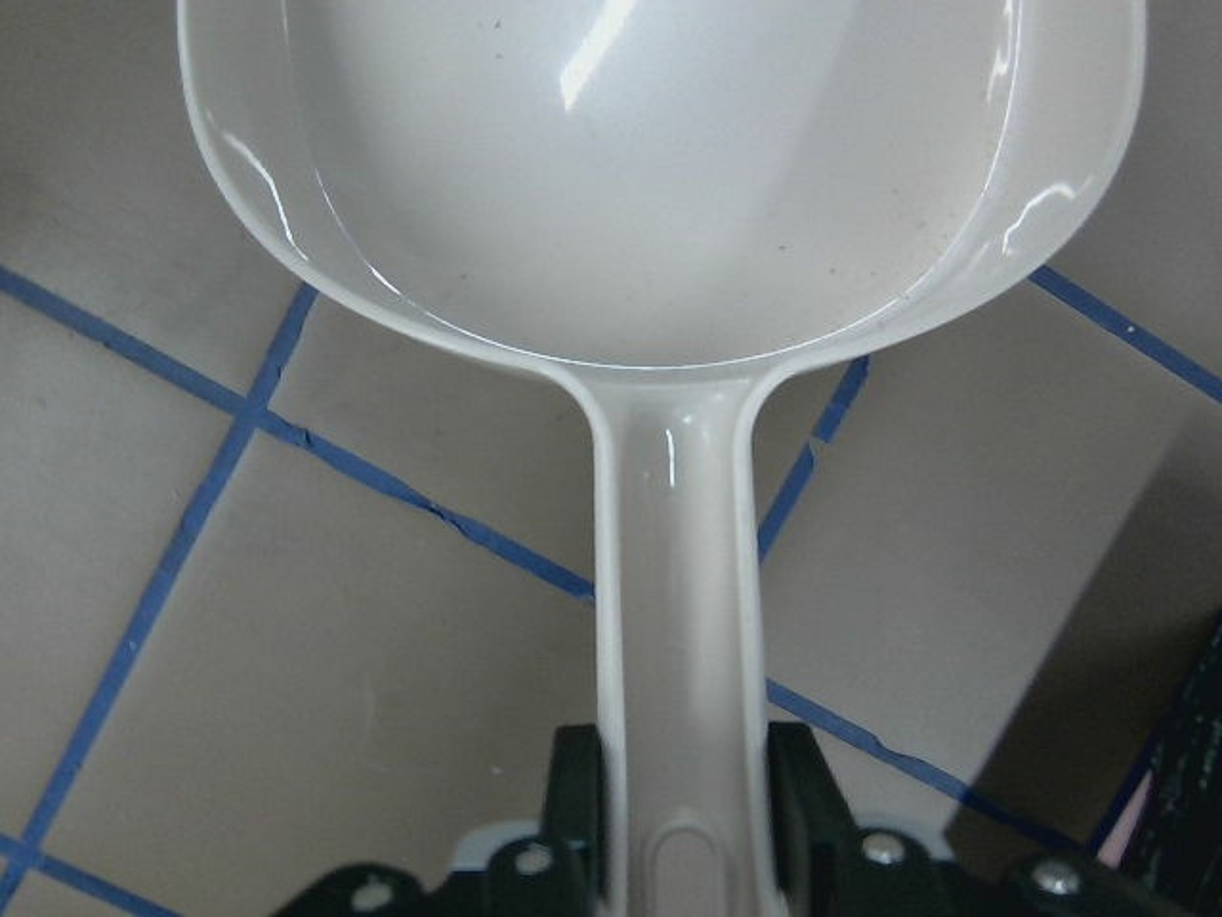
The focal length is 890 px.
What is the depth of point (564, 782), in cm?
13.4
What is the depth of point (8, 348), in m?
0.38
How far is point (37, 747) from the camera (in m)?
0.40
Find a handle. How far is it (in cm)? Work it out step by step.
Position in the image: (680, 640)
Endpoints: (598, 651), (760, 644)
Span in the image = √((760 - 598)² + (651 - 644)²) = 162 px
Real span ≈ 2.9 cm
Distance from the camera = focal length · real span / span in the image = 890 · 2.9 / 162 = 15.9 cm
